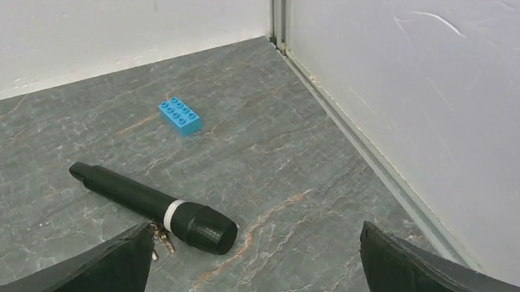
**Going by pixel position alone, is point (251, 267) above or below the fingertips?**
In the shot, point (251, 267) is below the fingertips.

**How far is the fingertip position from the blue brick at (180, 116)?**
The gap is 38.3 centimeters.

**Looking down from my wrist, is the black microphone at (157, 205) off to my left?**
Yes

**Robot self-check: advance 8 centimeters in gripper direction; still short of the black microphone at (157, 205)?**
Yes

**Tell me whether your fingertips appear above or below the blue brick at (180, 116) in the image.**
The fingertips appear below the blue brick at (180, 116) in the image.

